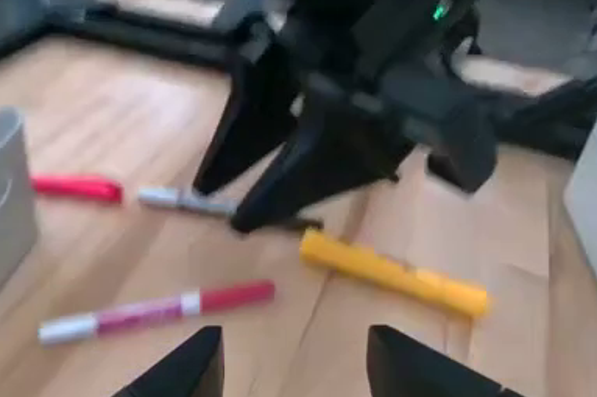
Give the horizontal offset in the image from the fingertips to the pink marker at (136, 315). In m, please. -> 0.078 m left.
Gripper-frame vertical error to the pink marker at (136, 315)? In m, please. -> 0.070 m down.
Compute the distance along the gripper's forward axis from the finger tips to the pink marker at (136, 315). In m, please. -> About 0.165 m.
